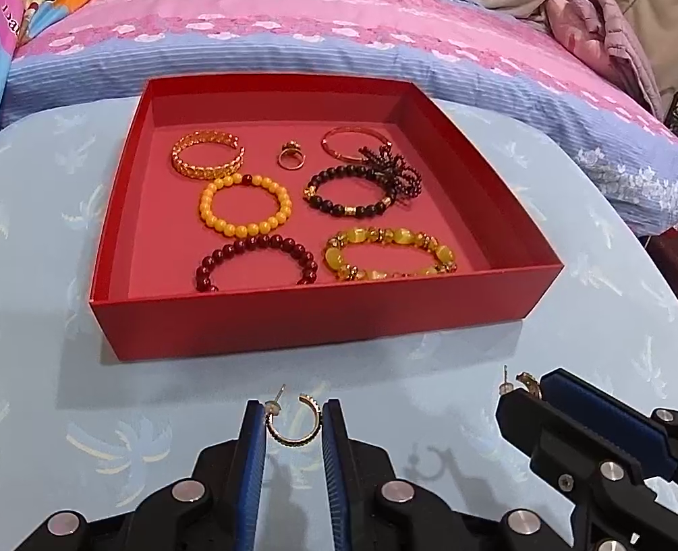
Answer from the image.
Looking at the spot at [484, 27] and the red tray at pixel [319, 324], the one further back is the spot at [484, 27].
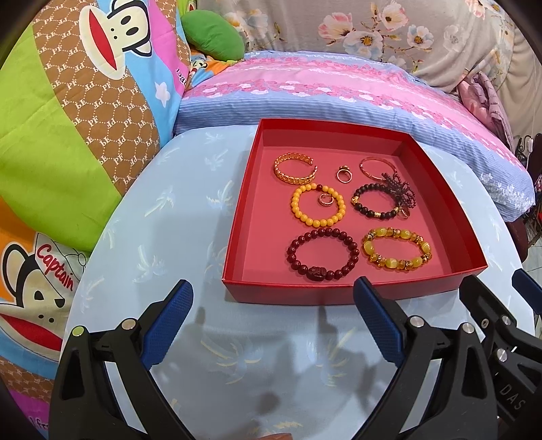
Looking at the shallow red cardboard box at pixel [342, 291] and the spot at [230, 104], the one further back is the spot at [230, 104].
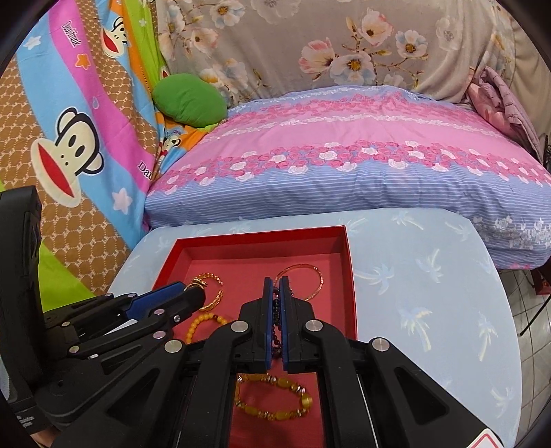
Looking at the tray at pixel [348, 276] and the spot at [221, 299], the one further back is the spot at [221, 299].
